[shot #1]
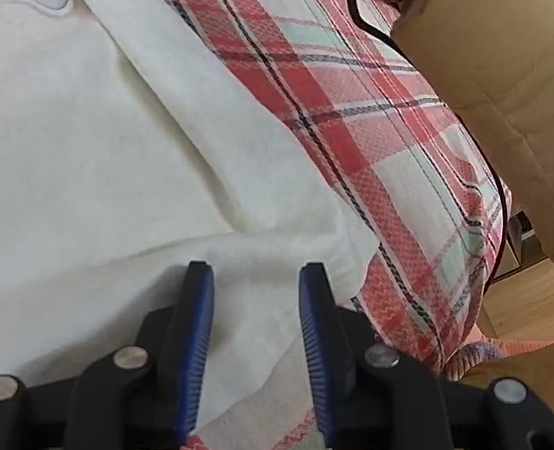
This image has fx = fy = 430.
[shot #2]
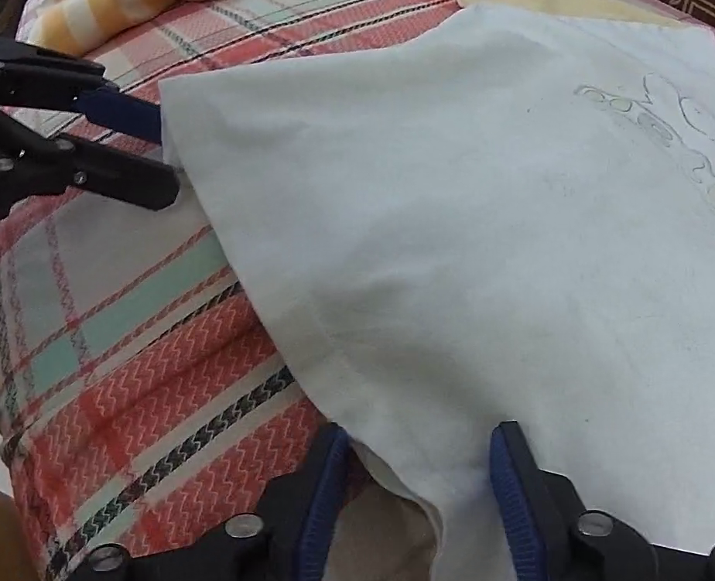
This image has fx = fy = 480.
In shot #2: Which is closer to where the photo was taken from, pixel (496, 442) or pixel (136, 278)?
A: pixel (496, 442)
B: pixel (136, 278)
A: pixel (496, 442)
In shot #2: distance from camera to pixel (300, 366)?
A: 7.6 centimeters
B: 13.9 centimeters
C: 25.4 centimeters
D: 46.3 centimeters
B: 13.9 centimeters
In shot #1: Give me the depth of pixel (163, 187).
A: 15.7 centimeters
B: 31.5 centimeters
A: 15.7 centimeters
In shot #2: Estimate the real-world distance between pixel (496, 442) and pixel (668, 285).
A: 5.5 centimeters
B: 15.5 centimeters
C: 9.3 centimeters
C: 9.3 centimeters
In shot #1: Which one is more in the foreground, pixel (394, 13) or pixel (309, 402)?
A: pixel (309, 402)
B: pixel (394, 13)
A: pixel (309, 402)
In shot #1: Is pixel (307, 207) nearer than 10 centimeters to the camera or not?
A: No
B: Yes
A: No
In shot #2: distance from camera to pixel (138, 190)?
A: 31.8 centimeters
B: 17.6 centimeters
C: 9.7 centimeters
B: 17.6 centimeters
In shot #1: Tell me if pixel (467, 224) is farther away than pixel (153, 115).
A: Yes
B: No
A: Yes
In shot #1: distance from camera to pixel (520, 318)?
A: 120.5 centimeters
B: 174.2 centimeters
A: 120.5 centimeters
